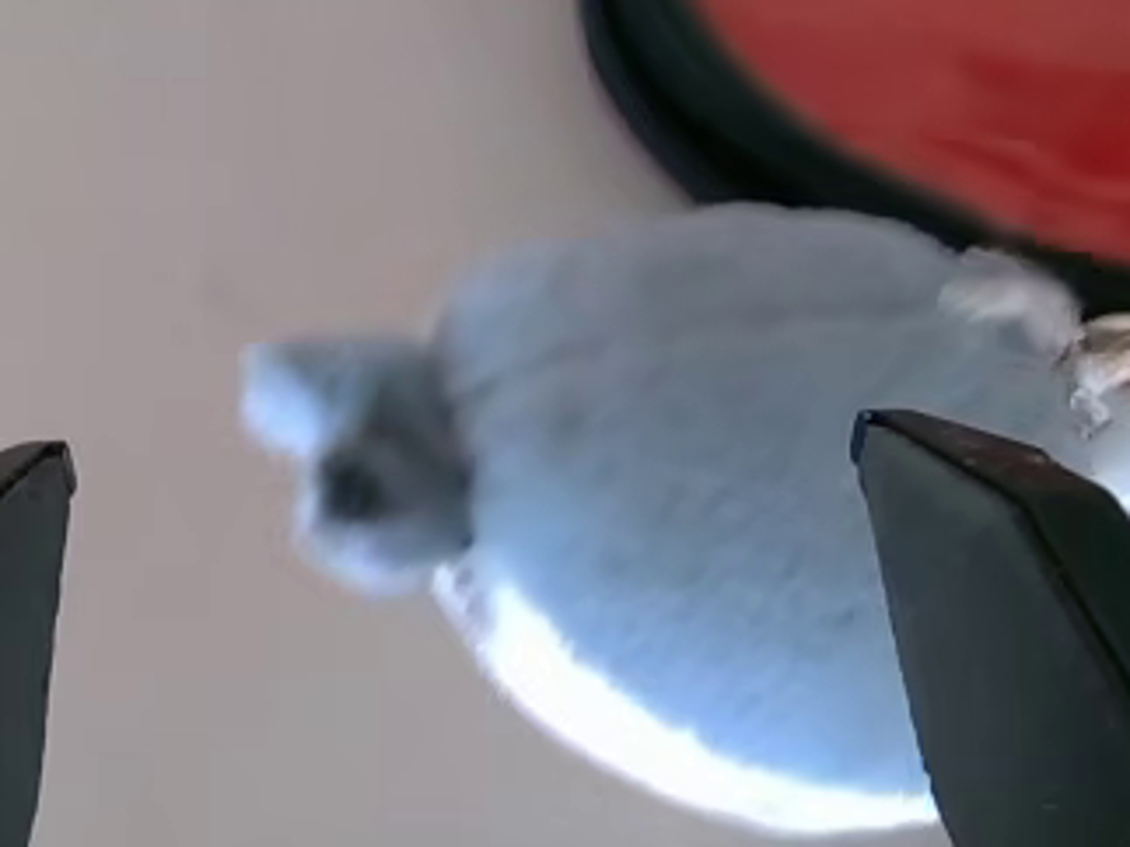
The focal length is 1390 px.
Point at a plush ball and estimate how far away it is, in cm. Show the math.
Position in the image: (610, 470)
Opposite edges: (535, 714), (754, 206)
Size in the image = √((754 - 535)² + (714 - 206)²) = 553 px
Real size ≈ 6.5 cm
Depth = focal length · real size / size in the image = 1390 · 6.5 / 553 = 16.3 cm
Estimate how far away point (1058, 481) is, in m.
0.10
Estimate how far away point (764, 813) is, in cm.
15.5
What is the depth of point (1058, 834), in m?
0.09
